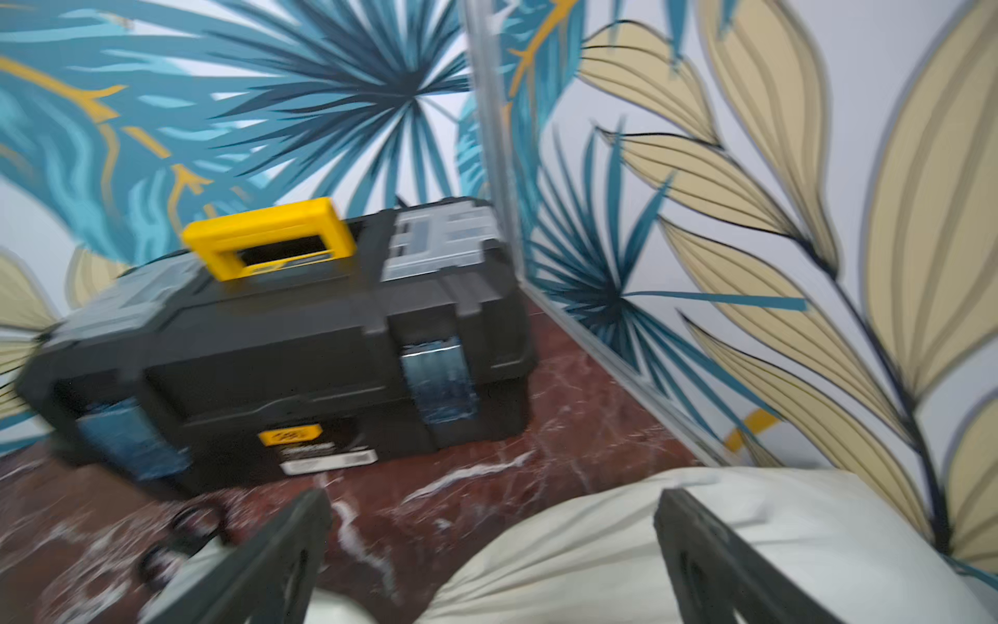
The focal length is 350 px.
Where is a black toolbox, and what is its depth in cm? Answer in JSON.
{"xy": [281, 335], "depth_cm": 26.5}
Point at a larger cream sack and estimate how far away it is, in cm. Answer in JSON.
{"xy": [594, 541], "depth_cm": 21.0}
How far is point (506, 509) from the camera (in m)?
0.31
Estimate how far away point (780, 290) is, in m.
0.26
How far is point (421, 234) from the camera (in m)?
0.33
